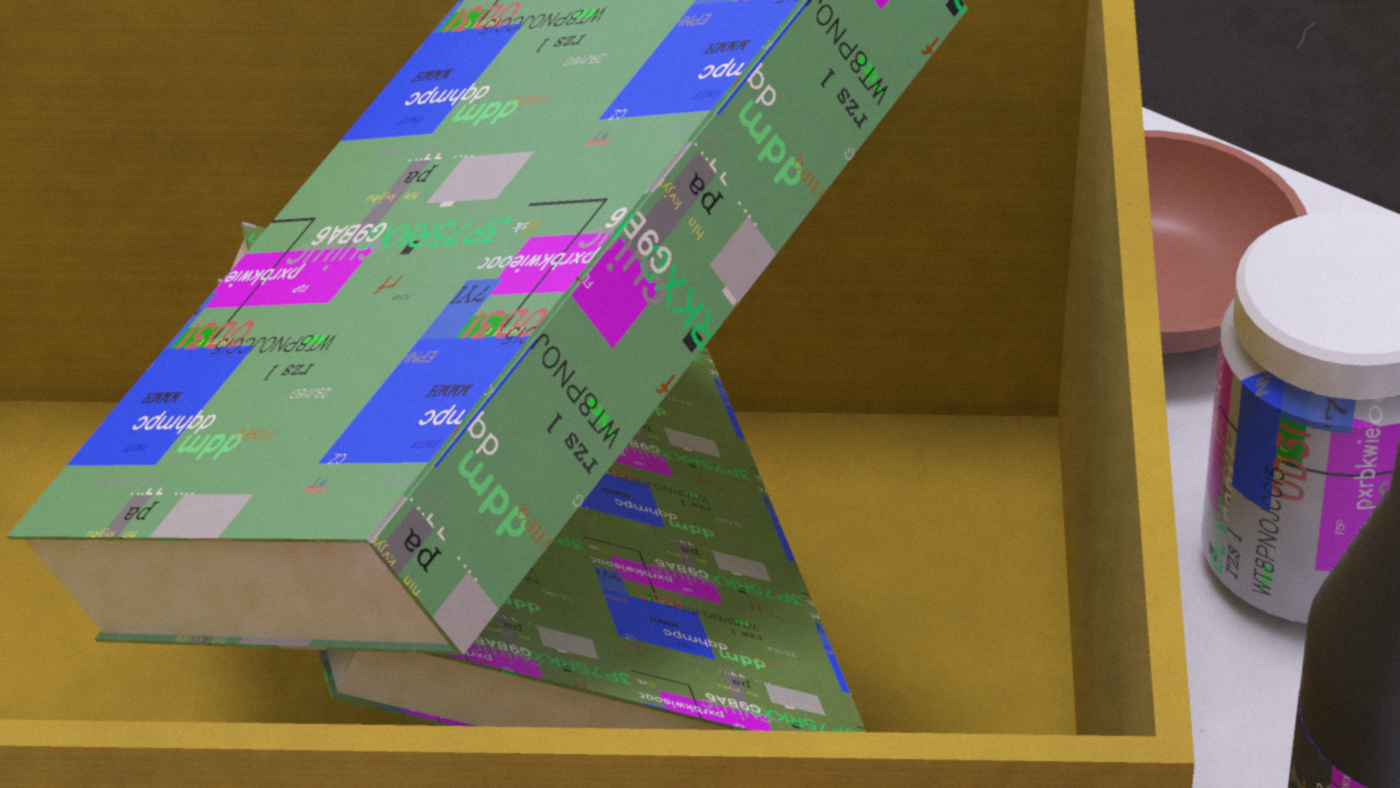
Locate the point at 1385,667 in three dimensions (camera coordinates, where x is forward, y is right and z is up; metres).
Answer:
(1.226, 0.148, -0.059)

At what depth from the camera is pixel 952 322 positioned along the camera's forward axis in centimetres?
148.1

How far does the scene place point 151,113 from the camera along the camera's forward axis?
1.436 m

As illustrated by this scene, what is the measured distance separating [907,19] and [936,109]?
0.523 feet

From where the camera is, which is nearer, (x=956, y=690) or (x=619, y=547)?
(x=619, y=547)

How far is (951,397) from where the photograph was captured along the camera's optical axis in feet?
4.916

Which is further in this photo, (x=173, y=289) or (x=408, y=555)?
(x=173, y=289)

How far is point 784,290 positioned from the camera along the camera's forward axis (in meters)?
1.474

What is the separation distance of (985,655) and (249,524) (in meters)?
0.279

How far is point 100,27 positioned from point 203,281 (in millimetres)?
86

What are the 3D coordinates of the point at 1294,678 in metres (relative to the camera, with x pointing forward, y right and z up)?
(1.434, 0.151, -0.072)

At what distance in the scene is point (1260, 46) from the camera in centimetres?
302.3

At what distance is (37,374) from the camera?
4.906ft

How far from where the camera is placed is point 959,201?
1.453 m

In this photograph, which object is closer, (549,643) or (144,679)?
(549,643)

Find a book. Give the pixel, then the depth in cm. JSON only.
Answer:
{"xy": [466, 318], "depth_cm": 123.1}

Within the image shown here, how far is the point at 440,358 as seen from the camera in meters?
1.224

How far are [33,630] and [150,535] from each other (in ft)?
0.669
